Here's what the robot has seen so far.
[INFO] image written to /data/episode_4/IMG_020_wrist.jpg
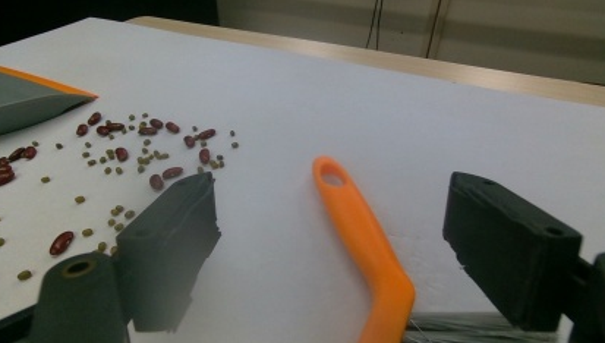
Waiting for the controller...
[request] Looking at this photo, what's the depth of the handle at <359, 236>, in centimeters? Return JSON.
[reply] {"result_cm": 17.5}
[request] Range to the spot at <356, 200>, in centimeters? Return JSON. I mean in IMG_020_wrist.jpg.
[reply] {"result_cm": 19.5}
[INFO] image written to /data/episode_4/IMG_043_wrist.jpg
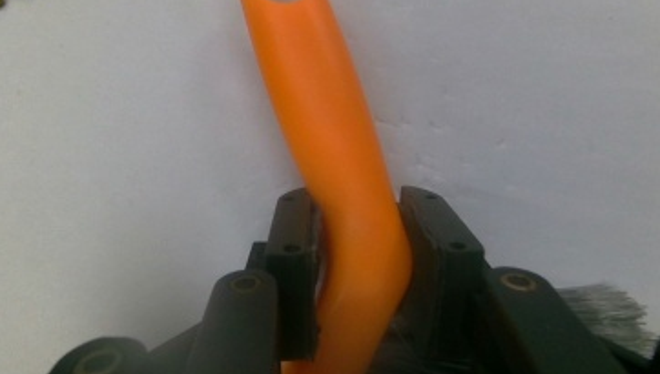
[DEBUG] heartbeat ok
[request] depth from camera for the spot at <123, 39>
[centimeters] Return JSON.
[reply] {"result_cm": 13.3}
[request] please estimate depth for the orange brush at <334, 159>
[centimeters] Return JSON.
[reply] {"result_cm": 8.5}
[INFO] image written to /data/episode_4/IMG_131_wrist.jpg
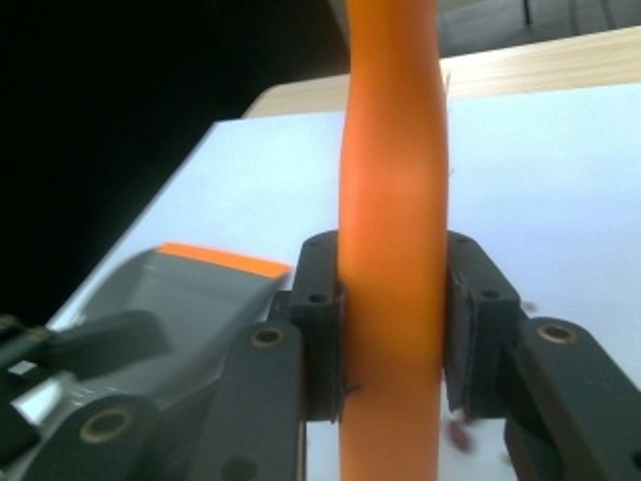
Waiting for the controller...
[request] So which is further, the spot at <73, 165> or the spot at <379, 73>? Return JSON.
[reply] {"result": "spot at <73, 165>"}
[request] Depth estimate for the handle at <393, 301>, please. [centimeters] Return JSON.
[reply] {"result_cm": 8.2}
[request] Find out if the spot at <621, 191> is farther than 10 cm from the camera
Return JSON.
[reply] {"result": true}
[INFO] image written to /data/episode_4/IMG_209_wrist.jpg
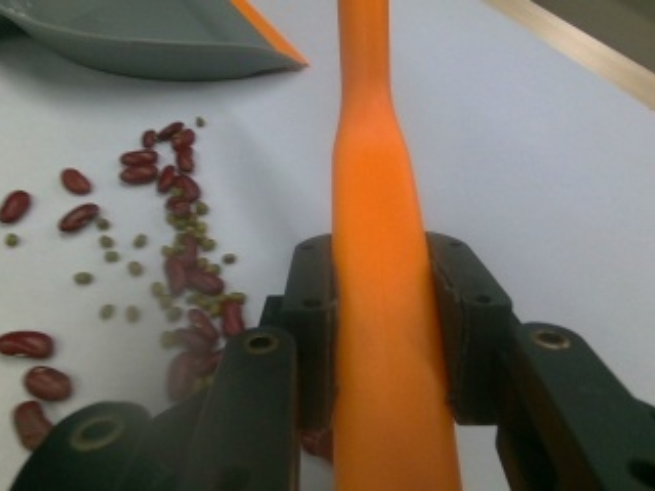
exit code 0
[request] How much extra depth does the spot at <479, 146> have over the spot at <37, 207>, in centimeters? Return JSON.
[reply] {"result_cm": 5.7}
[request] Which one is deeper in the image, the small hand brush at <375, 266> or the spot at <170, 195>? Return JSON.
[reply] {"result": "spot at <170, 195>"}
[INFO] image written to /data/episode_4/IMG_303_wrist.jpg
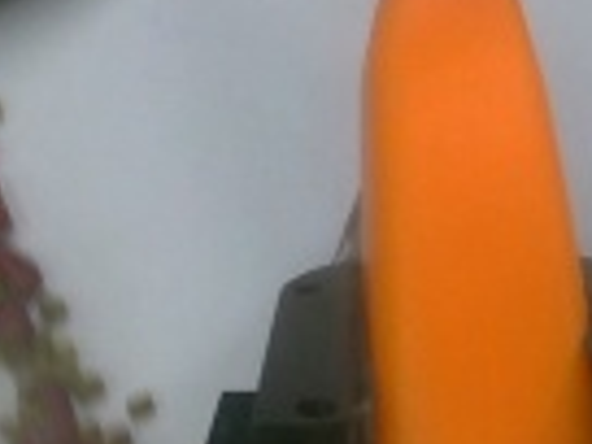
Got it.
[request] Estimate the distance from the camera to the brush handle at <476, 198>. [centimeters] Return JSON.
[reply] {"result_cm": 8.0}
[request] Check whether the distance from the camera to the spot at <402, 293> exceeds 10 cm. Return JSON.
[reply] {"result": false}
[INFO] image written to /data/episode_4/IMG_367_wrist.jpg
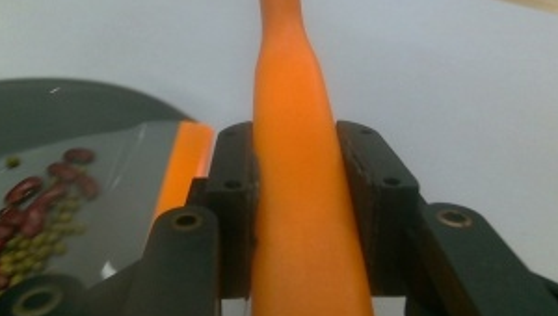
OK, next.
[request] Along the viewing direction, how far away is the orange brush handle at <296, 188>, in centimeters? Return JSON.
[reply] {"result_cm": 9.0}
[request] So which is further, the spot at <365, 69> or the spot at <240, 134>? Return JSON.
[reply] {"result": "spot at <365, 69>"}
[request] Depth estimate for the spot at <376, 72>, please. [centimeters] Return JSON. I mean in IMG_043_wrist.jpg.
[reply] {"result_cm": 12.7}
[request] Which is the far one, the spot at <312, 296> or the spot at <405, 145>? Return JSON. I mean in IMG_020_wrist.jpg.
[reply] {"result": "spot at <405, 145>"}
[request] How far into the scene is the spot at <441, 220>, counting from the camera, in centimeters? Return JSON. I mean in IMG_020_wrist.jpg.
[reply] {"result_cm": 19.6}
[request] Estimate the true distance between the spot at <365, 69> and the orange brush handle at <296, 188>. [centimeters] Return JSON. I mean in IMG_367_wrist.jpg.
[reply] {"result_cm": 18.1}
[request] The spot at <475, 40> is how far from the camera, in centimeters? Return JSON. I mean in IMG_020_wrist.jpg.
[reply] {"result_cm": 123.5}
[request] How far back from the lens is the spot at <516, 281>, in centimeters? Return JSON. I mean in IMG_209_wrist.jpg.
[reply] {"result_cm": 18.5}
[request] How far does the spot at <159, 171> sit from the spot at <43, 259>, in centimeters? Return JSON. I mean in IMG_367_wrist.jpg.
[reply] {"result_cm": 5.8}
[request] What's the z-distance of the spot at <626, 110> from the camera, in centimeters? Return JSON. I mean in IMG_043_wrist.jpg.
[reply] {"result_cm": 12.2}
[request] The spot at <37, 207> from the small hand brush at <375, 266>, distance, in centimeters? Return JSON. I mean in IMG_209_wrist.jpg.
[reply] {"result_cm": 16.6}
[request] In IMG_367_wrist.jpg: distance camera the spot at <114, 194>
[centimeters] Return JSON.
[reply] {"result_cm": 17.5}
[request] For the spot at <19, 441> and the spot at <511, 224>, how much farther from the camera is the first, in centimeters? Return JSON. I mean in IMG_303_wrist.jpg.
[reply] {"result_cm": 9.6}
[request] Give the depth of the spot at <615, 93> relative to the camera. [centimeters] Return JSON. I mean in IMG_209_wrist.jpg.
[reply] {"result_cm": 28.8}
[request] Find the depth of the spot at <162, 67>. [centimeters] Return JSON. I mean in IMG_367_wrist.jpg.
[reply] {"result_cm": 24.7}
